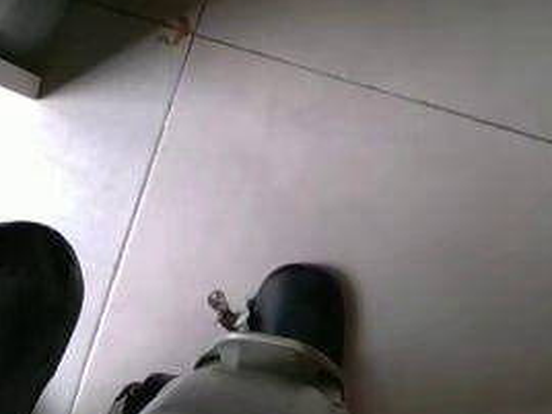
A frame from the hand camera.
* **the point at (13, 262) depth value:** 9 cm
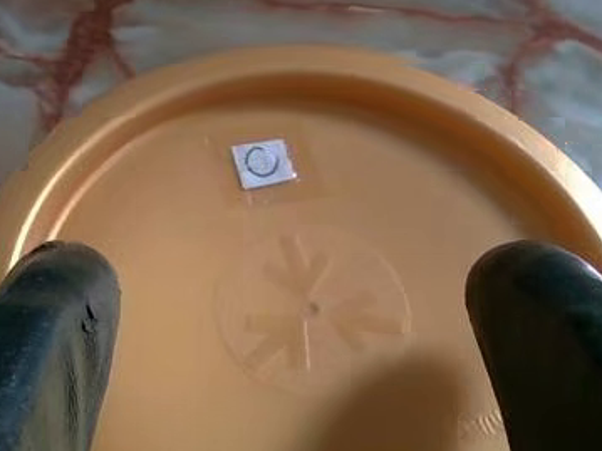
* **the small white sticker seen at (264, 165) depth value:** 14 cm
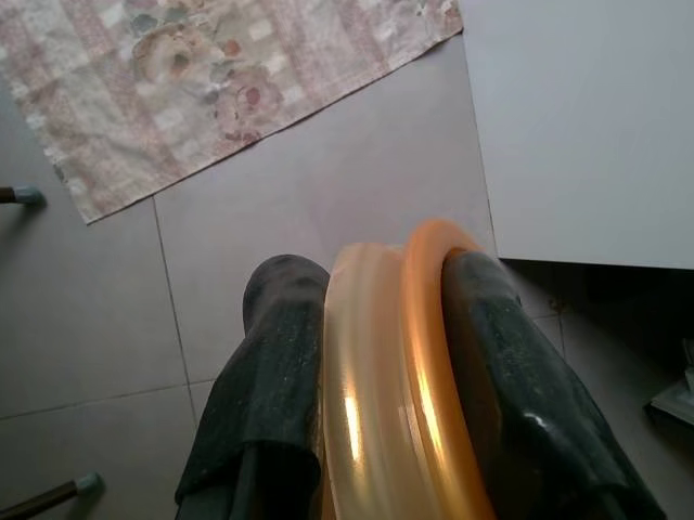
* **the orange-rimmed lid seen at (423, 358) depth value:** 7 cm
